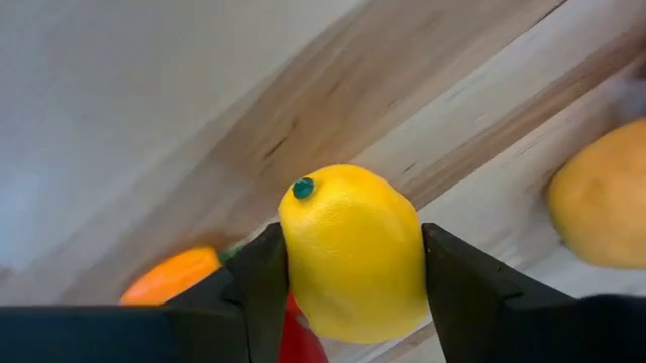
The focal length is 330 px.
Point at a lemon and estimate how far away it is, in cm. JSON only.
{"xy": [348, 218], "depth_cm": 9.0}
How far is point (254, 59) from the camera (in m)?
0.098
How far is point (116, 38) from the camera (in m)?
0.086
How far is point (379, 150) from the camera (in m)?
0.127
